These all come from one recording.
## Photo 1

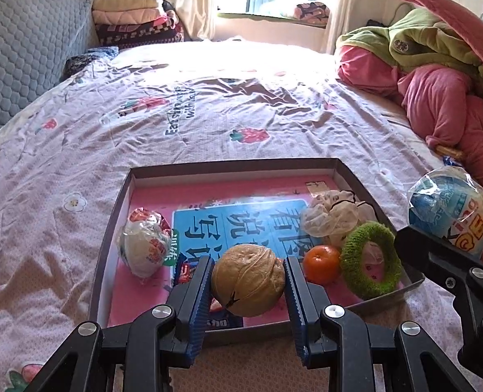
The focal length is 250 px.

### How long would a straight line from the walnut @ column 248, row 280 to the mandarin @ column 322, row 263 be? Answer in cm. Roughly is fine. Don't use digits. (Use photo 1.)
fourteen centimetres

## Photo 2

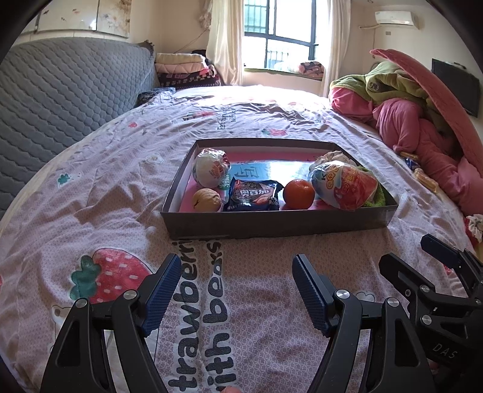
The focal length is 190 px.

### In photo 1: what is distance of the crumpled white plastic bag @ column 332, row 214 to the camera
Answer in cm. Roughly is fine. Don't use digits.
twenty-four centimetres

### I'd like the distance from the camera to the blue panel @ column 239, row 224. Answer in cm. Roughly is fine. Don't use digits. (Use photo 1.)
twenty-nine centimetres

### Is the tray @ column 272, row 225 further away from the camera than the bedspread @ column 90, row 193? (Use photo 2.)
nope

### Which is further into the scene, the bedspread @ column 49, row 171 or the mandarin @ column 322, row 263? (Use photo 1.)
the bedspread

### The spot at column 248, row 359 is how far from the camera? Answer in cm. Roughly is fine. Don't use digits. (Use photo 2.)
eleven centimetres

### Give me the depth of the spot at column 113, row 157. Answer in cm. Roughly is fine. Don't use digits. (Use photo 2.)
thirty-five centimetres

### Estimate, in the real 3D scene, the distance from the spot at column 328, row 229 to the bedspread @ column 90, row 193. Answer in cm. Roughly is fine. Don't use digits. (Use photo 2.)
thirty-seven centimetres

